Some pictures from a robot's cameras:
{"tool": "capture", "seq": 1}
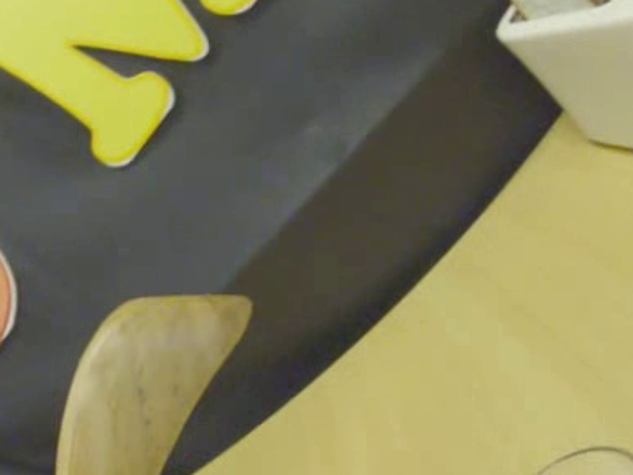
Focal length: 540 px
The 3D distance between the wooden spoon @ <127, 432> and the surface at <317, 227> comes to 51.2 cm.
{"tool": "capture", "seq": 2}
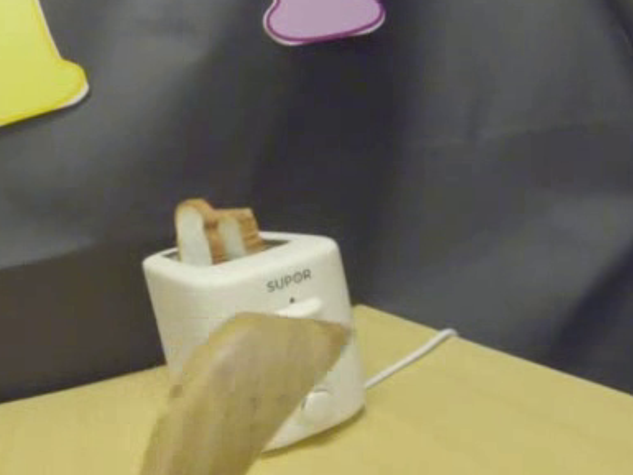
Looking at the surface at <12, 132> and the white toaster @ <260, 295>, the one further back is the surface at <12, 132>.
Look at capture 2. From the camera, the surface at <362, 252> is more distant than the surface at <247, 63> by 8.9 cm.
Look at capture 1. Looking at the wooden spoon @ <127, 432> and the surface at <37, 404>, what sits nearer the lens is the wooden spoon @ <127, 432>.
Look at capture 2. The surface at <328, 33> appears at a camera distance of 58.3 cm.
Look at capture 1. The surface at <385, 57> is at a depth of 52.0 cm.
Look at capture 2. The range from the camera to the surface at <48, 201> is 52.7 cm.
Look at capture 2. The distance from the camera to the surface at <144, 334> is 59.4 cm.
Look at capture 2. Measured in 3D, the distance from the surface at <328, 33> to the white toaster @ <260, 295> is 37.4 cm.
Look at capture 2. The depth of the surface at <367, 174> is 63.3 cm.
